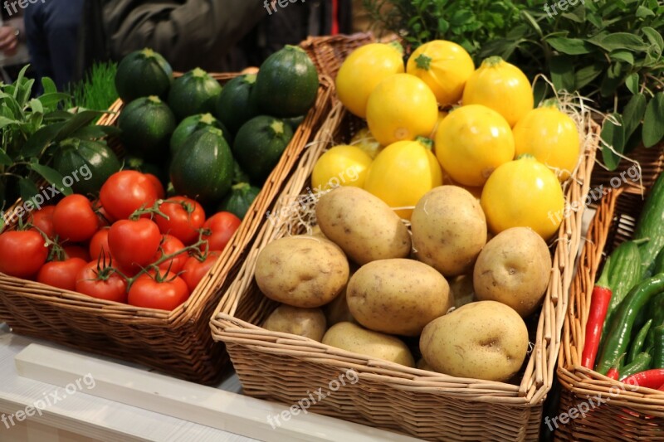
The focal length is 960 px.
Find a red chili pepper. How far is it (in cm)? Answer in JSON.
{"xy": [596, 318], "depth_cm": 95.6}
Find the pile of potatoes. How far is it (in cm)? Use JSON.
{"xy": [410, 283], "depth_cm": 88.6}
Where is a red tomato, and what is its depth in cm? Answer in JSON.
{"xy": [158, 292], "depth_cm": 96.5}
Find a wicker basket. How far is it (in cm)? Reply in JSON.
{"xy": [390, 380], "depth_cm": 84.2}
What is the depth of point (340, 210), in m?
0.960
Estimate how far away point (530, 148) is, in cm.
103.2
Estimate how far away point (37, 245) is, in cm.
101.8
